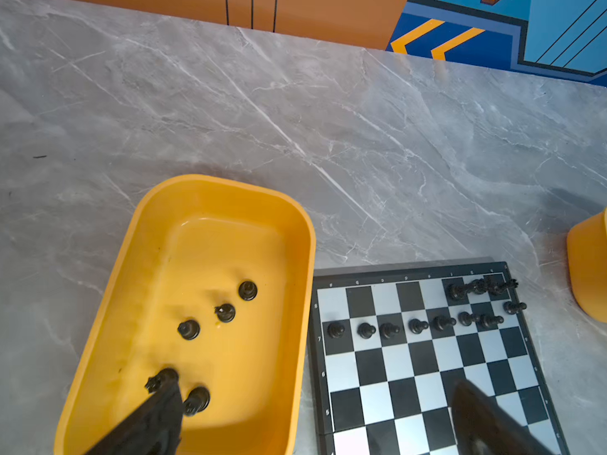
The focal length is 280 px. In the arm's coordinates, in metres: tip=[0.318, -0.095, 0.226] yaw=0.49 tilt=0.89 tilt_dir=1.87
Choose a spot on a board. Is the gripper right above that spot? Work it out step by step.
Board: at (382, 381)
Spot straight below the gripper: (268, 375)
Offset right in the image ≈ 0.118 m
Offset up in the image ≈ -0.006 m
Image right, in the arm's axes = (cos(yaw), sin(yaw)) = (cos(0.49), sin(0.49)) = (0.882, 0.471)
Image up, in the arm's axes = (-sin(yaw), cos(yaw)) = (-0.471, 0.882)
Move = offset right × image right + offset up × image up = 0.118 × (0.882, 0.471) + (-0.006) × (-0.471, 0.882) = (0.107, 0.050) m
New position = tip + move = (0.318, -0.095) + (0.107, 0.050) = (0.425, -0.045) m
Length of the move = √(0.107² + 0.050²) = 0.118 m
Lined up (within 0.02 m)? 0.118 ≥ 0.02, so no
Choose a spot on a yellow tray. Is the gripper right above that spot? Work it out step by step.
Yellow tray: at (213, 232)
Spot straight below the gripper: (268, 375)
Offset right in the image ≈ -0.070 m
Offset up in the image ≈ 0.138 m
Image right, in the arm's axes = (cos(yaw), sin(yaw)) = (cos(0.49), sin(0.49)) = (0.882, 0.471)
Image up, in the arm's axes = (-sin(yaw), cos(yaw)) = (-0.471, 0.882)
Move = offset right × image right + offset up × image up = -0.070 × (0.882, 0.471) + 0.138 × (-0.471, 0.882) = (-0.127, 0.089) m
New position = tip + move = (0.318, -0.095) + (-0.127, 0.089) = (0.191, -0.006) m
Length of the move = √((-0.127)² + 0.089²) = 0.155 m
Lined up (within 0.02 m)? 0.155 ≥ 0.02, so no
